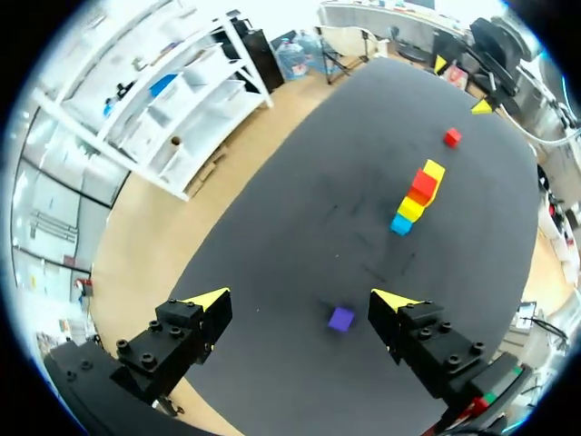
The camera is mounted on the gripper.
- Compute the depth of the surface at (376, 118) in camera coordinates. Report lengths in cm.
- Roughly 37.4 centimetres from the viewpoint.
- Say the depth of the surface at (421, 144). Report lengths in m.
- Close to 0.330 metres.
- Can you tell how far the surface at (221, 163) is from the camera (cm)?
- Somewhere near 144.2 centimetres.
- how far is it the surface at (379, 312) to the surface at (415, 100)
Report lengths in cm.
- 54.1 centimetres
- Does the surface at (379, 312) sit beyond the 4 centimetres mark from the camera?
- yes
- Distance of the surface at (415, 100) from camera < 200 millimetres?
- no
